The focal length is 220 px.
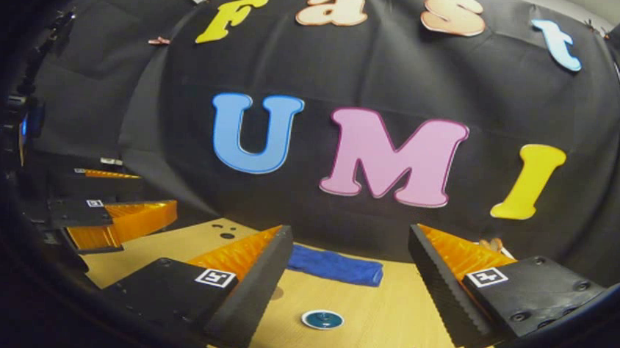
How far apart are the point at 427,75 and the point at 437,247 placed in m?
0.576

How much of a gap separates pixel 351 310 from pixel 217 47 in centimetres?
106.0

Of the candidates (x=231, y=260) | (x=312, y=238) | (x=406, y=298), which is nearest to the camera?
(x=231, y=260)

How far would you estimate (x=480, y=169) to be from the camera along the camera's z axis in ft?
1.617

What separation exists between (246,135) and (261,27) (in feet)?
1.547

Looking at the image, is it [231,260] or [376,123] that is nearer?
[231,260]

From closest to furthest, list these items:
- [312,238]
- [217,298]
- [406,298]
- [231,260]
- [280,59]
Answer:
1. [217,298]
2. [231,260]
3. [406,298]
4. [280,59]
5. [312,238]

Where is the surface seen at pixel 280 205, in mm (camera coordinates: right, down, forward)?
(-104, 124, 753)

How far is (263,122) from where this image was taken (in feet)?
2.291

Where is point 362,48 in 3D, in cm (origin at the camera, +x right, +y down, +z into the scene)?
(13.6, -40.9, 52.8)

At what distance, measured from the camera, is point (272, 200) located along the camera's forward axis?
0.759 m

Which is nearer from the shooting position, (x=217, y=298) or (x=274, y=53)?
(x=217, y=298)

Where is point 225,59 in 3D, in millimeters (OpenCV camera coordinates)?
(-334, -457, 660)

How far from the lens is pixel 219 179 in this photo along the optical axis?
80.7cm

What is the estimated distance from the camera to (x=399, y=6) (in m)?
0.447

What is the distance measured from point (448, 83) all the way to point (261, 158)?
63.3cm

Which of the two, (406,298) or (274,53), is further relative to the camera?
(274,53)

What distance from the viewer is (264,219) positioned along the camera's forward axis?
799 mm

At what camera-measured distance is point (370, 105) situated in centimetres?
56.5

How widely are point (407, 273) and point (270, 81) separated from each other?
909mm

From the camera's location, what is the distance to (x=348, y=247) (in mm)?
710

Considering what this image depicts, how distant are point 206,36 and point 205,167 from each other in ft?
1.883

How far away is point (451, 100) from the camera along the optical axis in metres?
0.480
